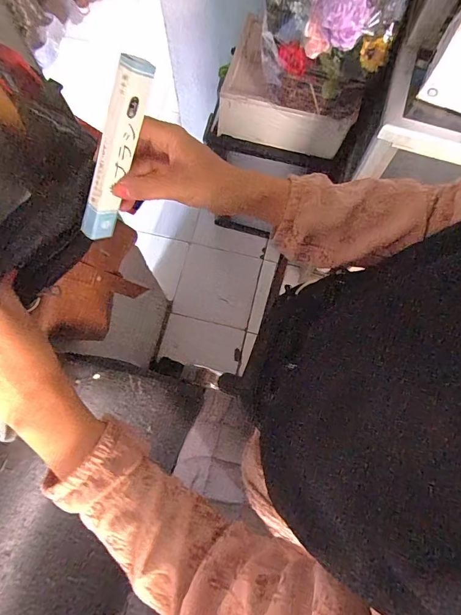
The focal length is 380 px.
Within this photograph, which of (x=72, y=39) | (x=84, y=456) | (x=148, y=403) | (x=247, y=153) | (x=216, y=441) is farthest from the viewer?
(x=72, y=39)

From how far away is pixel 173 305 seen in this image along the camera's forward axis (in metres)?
1.470

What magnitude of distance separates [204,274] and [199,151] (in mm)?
1119

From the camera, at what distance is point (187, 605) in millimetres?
268

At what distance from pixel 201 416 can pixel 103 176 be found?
0.673 m

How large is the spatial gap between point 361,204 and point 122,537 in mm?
360

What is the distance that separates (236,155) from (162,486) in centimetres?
96.5

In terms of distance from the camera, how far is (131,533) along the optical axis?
0.964ft

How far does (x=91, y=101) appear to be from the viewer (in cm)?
202.1

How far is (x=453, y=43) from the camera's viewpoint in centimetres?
57.5

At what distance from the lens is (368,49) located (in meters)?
0.734

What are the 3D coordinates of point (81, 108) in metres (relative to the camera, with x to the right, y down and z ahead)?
(-0.768, -1.022, 1.976)

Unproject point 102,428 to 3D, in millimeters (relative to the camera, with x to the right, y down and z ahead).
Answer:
(-105, 99, 315)

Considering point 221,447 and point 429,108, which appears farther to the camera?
point 221,447

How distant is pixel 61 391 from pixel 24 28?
196.3cm

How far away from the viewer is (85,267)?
577 mm

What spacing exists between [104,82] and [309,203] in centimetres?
207.9

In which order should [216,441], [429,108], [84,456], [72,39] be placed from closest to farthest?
[84,456], [429,108], [216,441], [72,39]

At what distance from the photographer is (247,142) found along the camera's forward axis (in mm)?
1061

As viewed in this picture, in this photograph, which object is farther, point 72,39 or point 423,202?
point 72,39

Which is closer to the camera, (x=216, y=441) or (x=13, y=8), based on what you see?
(x=216, y=441)

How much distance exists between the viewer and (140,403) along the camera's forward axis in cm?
59.0

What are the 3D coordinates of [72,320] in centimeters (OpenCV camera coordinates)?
(-23.4, 1.9, 57.0)
